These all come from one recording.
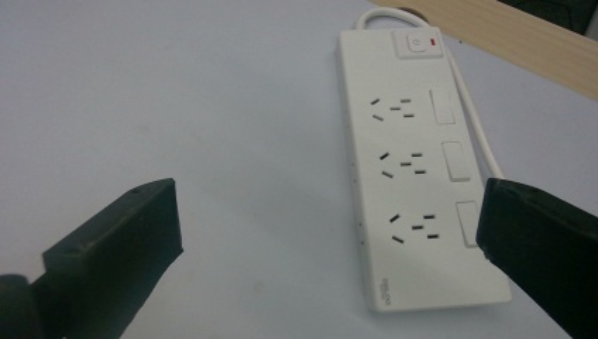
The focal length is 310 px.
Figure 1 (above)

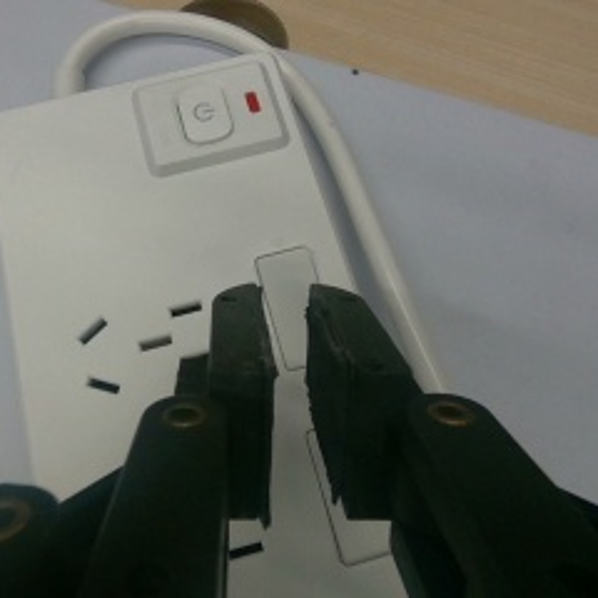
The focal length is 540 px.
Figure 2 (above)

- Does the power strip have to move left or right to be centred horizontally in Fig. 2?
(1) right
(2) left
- 1
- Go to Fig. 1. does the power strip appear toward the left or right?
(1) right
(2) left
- 1
